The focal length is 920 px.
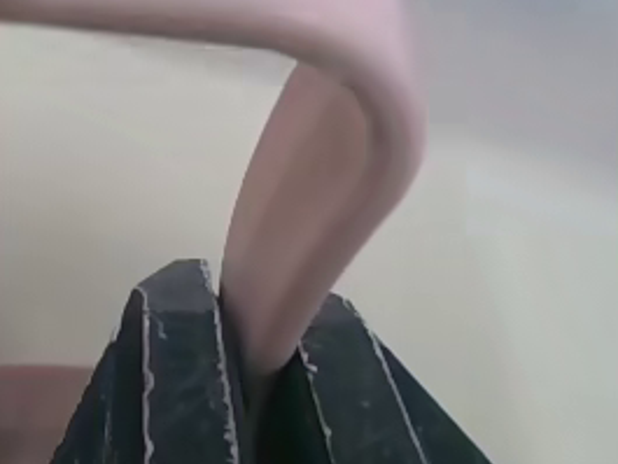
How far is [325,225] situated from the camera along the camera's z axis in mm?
68

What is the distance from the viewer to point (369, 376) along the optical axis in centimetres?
7.3

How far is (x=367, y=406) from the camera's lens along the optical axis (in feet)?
0.231

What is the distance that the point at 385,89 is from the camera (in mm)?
60

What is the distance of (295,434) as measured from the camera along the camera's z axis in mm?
70

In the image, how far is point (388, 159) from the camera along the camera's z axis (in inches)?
2.49
